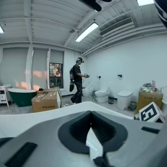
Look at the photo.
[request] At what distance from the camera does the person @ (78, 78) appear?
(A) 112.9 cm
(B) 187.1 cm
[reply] B
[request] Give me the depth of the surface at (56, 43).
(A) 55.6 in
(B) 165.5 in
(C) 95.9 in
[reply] C
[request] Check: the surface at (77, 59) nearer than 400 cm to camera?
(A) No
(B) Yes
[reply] B
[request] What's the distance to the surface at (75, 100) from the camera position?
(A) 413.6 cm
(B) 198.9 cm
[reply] B
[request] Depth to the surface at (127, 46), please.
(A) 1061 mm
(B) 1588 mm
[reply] B
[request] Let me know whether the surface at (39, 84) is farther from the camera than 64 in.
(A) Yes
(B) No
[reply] A
